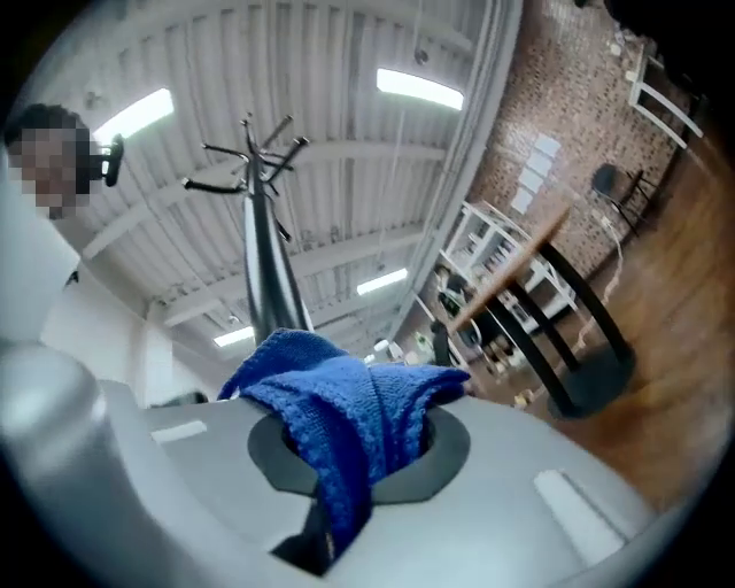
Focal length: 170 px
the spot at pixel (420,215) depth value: 12.2 feet
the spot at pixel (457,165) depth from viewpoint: 8.0 feet
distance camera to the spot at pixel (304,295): 12.8 feet
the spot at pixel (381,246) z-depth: 10.9 feet
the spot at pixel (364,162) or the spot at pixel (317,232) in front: the spot at pixel (364,162)
